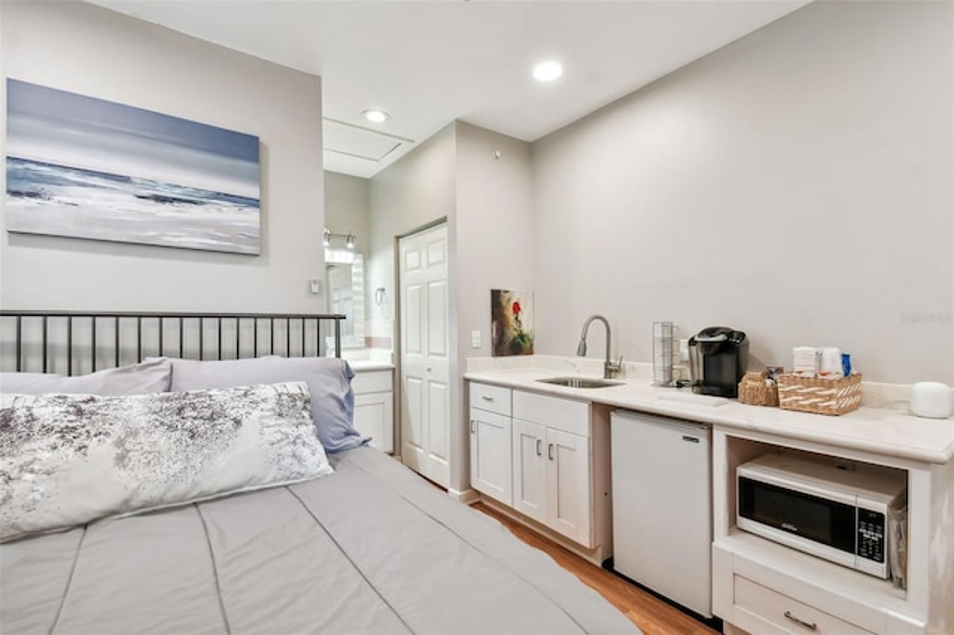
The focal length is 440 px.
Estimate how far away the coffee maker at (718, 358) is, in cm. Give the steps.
Edges: (718, 326), (718, 396)
Physical size: about 33.1 cm
Size in the image = 396 - 326 = 70 px
Distance = focal length * physical size / size in the image = 440 * 33.1 / 70 = 208.1 cm
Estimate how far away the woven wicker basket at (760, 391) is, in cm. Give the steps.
Edges: (738, 389), (777, 389)
Physical size: about 16.8 cm
Size in the image = 777 - 738 = 39 px
Distance = focal length * physical size / size in the image = 440 * 16.8 / 39 = 189.5 cm
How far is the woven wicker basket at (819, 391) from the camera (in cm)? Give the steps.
Edges: (777, 394), (862, 394)
Physical size: about 32.7 cm
Size in the image = 862 - 777 = 85 px
Distance = focal length * physical size / size in the image = 440 * 32.7 / 85 = 169.3 cm
